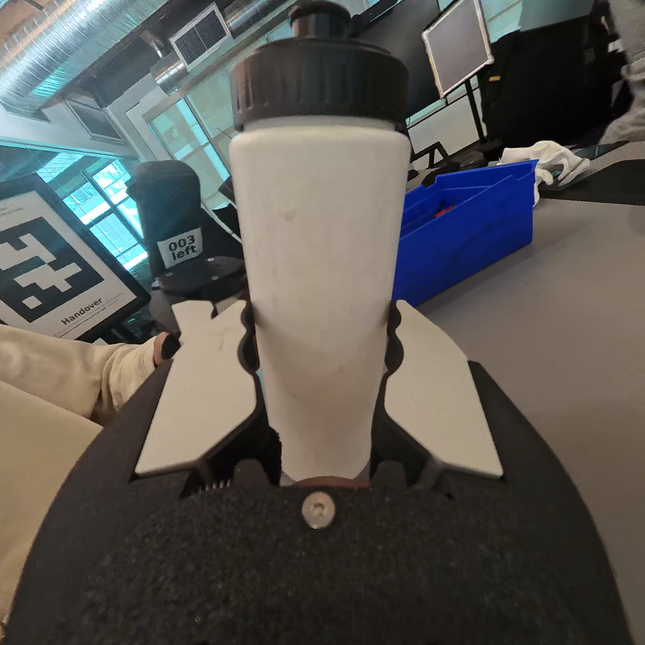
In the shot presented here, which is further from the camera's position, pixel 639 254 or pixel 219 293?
pixel 639 254

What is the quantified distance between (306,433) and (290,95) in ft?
0.440

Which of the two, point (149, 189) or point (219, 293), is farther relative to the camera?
point (219, 293)

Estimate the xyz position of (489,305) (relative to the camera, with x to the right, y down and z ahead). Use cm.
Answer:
(19.2, -2.0, 31.2)

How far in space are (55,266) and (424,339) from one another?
73.3 centimetres

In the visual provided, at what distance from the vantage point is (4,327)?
14.65 inches

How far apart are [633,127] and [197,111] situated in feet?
18.098

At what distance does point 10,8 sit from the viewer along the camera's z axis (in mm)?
2358

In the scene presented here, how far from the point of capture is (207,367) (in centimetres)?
8.6

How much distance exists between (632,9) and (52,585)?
0.924 m

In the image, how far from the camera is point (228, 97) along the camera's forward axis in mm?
4276

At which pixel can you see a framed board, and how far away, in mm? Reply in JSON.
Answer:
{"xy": [52, 265], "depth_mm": 539}

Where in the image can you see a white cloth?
(544, 160)

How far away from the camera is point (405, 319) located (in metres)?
0.109

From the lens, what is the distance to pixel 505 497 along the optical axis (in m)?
0.055

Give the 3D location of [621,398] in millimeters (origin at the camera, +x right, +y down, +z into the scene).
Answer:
(199, 50, 180)

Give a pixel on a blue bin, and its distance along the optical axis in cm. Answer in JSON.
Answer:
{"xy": [467, 230], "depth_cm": 34.0}

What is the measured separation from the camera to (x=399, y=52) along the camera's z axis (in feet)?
9.619

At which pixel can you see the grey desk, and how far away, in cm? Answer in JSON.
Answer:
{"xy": [558, 279], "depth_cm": 29.3}

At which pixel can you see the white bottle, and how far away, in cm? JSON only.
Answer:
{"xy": [317, 251], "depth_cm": 9.5}

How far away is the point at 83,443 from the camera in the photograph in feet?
1.118

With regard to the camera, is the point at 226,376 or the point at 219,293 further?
the point at 219,293
